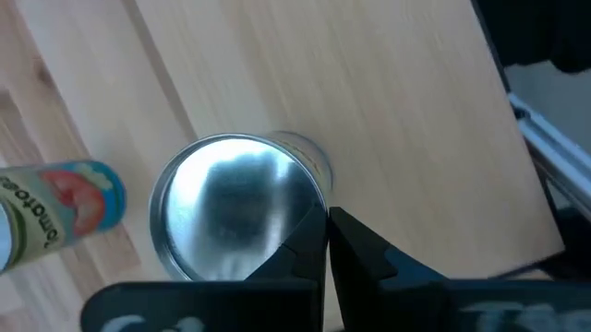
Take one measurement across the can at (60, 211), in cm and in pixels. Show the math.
Physical span ≈ 6.1 cm
Edge pixels: (55, 163), (64, 245)
Span in the image = √((64 − 55)² + (245 − 163)²) = 82 px
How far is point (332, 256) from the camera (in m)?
0.096
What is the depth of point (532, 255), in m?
0.190
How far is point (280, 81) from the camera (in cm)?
19.5
